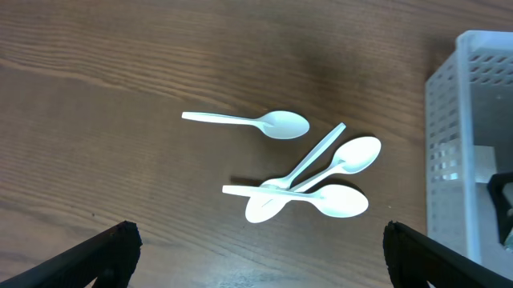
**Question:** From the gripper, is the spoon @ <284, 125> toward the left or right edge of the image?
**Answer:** Right

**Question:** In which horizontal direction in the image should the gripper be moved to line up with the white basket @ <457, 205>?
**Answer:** Right

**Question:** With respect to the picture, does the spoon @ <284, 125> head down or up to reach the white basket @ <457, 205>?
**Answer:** Down

